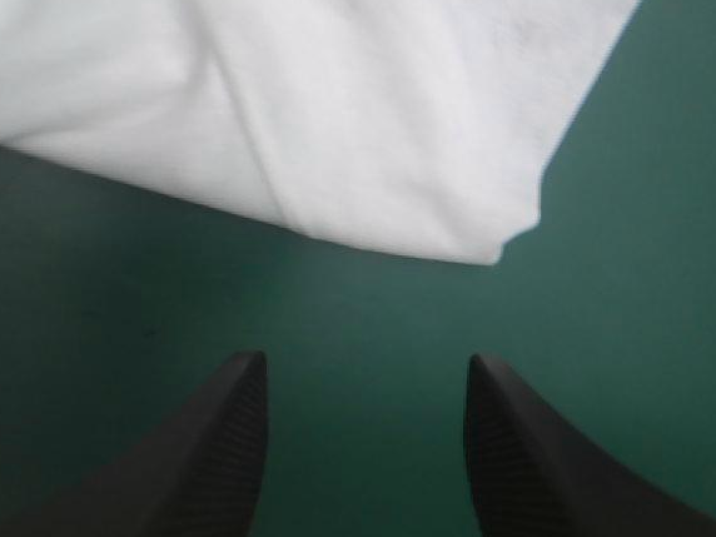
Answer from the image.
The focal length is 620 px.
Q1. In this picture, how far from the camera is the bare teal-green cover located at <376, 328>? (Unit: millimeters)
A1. 227 millimeters

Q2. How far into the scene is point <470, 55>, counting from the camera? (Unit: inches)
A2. 8.4 inches

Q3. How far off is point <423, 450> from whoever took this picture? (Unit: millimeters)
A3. 242 millimeters

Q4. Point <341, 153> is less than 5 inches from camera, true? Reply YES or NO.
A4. NO

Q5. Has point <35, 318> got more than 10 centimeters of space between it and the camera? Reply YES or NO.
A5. YES

